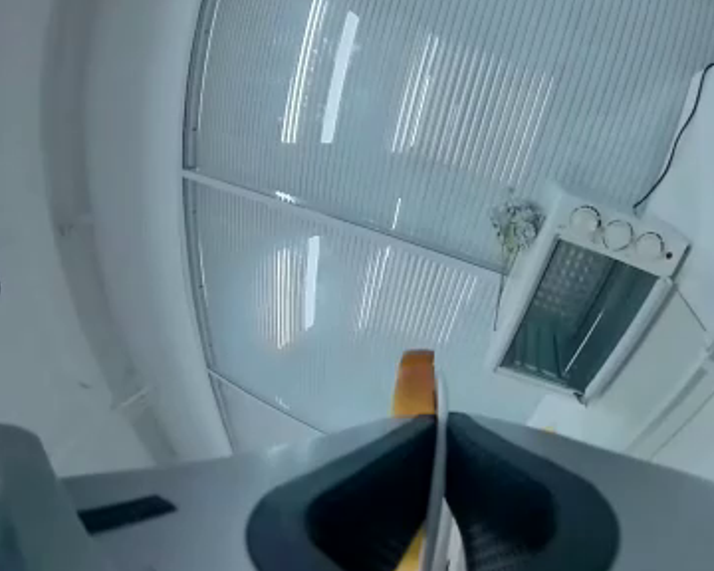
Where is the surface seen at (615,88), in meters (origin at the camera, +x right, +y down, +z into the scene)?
(0.581, -0.474, 0.447)

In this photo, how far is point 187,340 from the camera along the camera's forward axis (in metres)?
1.772

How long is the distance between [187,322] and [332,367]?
3.158ft

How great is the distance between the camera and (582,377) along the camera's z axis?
528 millimetres

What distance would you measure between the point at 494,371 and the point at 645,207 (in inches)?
22.28

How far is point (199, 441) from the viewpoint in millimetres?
2558

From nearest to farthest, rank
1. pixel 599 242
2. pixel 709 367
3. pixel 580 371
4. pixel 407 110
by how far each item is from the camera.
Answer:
pixel 709 367
pixel 599 242
pixel 580 371
pixel 407 110

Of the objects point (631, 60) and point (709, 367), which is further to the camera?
point (631, 60)

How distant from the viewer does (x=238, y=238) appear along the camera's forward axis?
1.216 metres

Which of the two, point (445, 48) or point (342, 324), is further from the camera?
point (342, 324)

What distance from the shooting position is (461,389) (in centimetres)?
100.2

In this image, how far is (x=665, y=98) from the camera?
1.271 feet

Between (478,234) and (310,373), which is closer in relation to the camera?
(478,234)

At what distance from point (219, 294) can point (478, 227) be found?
121.6 centimetres

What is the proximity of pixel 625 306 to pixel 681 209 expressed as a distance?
0.238m

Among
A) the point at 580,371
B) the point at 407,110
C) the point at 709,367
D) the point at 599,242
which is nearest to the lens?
the point at 709,367

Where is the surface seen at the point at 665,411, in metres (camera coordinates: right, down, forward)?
(0.433, 0.200, 0.274)

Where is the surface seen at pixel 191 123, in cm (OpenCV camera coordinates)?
(-70.6, -63.5, 111.8)

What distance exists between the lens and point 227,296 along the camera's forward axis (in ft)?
4.628

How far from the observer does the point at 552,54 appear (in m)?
0.490

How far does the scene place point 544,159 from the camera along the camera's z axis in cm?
60.7

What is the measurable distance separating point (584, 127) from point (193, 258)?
1.614 metres

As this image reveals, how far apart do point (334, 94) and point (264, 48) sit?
0.330 metres
